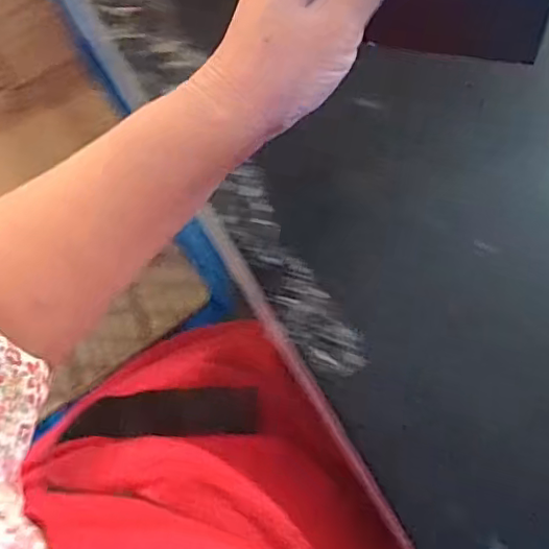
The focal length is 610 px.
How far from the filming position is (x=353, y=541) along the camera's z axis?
1.432ft

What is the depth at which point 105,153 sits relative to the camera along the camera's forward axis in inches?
10.87

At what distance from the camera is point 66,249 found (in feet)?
0.920

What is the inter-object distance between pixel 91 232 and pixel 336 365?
0.172m

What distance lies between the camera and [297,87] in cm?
26.6

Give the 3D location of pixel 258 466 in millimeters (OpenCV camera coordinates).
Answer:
(-11, 121, 455)

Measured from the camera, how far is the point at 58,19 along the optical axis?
64.2 cm

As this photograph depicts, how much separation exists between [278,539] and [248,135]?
0.243 metres

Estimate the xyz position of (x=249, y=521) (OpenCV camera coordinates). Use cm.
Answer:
(-1.4, 13.5, 39.8)

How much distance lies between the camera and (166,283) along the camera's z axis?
1.154 m

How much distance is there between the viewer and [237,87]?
0.859 ft

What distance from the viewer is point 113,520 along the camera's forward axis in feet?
1.159

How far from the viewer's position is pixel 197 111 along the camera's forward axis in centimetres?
26.5

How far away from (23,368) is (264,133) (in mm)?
147

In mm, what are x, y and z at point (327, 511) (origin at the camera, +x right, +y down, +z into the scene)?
(35, 146, 447)
